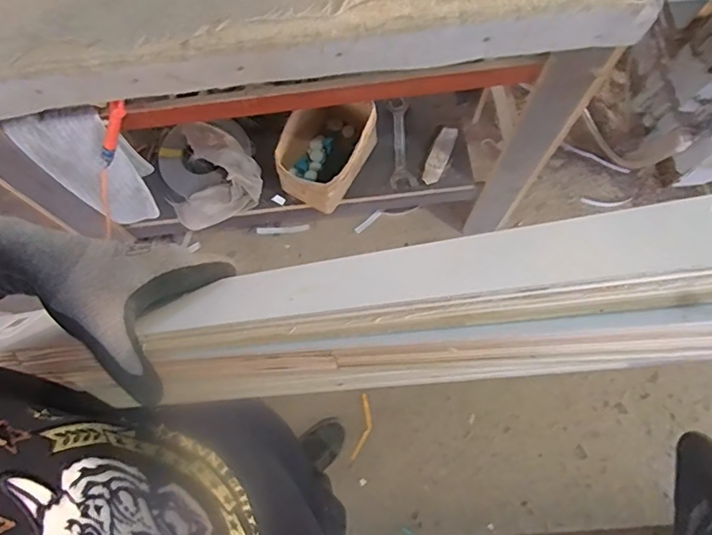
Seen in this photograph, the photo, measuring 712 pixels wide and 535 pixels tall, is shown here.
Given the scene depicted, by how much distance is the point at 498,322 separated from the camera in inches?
9.41

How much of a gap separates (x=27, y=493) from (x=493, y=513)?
1.421 metres

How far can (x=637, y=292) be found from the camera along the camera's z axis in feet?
0.690

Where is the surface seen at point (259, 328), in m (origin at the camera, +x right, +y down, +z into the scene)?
(-0.057, 0.036, 0.290)

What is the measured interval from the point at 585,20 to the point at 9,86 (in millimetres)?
877

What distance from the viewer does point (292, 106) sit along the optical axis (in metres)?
0.896

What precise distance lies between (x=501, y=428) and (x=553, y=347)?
1335 millimetres

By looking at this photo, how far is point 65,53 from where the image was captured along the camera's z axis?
2.317ft

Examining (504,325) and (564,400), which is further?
(564,400)

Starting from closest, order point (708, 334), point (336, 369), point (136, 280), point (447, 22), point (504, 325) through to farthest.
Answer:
1. point (708, 334)
2. point (504, 325)
3. point (336, 369)
4. point (136, 280)
5. point (447, 22)

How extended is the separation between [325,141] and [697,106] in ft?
2.747

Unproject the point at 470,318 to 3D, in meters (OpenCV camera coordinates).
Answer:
(0.055, 0.024, 0.243)

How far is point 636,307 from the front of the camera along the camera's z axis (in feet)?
0.704

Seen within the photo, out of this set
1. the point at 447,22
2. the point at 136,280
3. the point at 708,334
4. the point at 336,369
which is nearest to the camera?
the point at 708,334

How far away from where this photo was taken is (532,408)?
4.814 feet

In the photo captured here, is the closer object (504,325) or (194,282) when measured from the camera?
(504,325)

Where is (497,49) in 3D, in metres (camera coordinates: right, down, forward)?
(0.225, -0.348, 0.784)

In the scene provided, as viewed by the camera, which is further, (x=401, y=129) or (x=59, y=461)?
(x=401, y=129)

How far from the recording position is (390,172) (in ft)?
4.389

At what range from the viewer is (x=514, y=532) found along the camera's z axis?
1398 mm

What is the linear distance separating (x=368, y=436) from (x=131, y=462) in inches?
47.93

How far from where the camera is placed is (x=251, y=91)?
0.847 meters

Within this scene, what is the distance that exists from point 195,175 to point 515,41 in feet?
2.855
